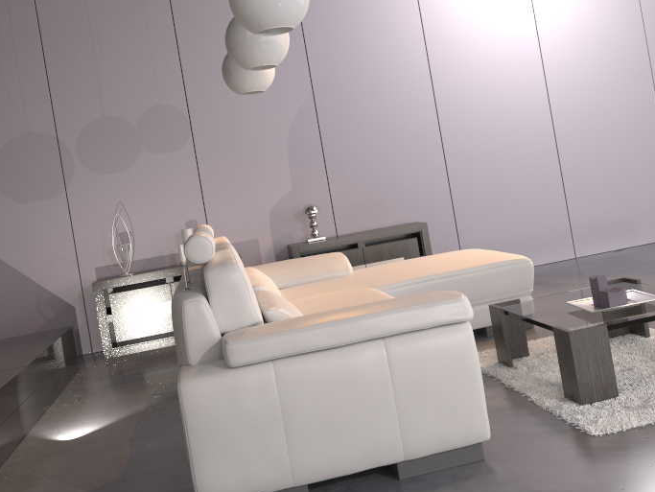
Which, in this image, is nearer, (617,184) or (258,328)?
(258,328)

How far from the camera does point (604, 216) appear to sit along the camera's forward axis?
7211mm

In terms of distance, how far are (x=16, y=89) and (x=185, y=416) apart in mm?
4697

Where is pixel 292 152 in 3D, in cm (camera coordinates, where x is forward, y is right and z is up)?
(682, -28, 76)

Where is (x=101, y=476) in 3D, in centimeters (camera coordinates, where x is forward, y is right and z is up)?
(339, -86, -87)

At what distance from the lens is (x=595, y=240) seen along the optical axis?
284 inches

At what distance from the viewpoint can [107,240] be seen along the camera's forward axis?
21.9 feet

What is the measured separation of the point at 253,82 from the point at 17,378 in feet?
6.46

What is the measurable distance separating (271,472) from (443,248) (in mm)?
4586

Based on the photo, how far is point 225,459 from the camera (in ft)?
8.55

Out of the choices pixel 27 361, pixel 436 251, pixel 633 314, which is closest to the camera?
pixel 633 314

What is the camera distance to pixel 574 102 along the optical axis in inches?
281

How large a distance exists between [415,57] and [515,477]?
4917 mm

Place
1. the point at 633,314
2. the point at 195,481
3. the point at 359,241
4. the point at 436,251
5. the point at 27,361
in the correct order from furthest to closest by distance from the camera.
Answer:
the point at 436,251, the point at 359,241, the point at 27,361, the point at 633,314, the point at 195,481

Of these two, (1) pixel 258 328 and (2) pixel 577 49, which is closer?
(1) pixel 258 328

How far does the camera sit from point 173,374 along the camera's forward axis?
5218mm

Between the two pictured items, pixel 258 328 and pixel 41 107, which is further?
pixel 41 107

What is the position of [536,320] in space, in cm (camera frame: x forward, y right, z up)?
(342, 84, -30)

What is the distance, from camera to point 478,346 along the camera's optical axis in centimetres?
443

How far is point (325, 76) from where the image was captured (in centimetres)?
684

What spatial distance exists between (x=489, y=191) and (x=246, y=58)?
3601 mm

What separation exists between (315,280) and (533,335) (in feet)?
4.36

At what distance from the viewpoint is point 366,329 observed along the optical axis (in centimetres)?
265
